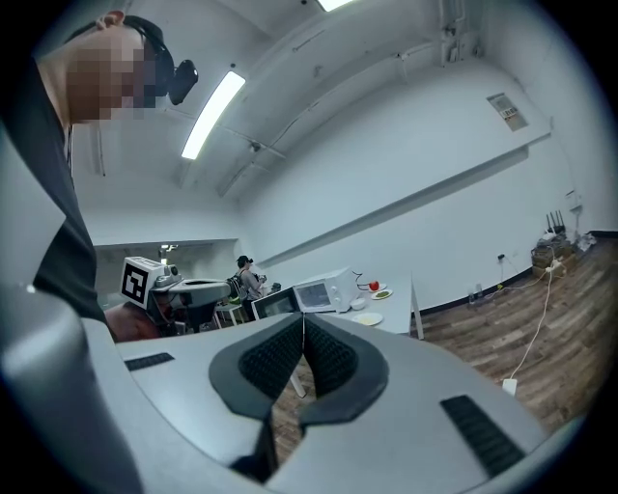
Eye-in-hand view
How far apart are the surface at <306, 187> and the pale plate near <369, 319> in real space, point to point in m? 2.04 meters.
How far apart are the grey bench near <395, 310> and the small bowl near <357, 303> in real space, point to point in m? 0.25 meters.
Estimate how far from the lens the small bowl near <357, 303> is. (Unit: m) 0.85 meters.
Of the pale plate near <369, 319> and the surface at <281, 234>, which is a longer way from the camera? The surface at <281, 234>.
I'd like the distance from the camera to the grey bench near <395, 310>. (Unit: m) 0.66 meters.
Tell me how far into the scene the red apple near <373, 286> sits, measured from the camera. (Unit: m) 1.08 meters.
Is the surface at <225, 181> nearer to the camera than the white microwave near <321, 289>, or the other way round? The white microwave near <321, 289>.
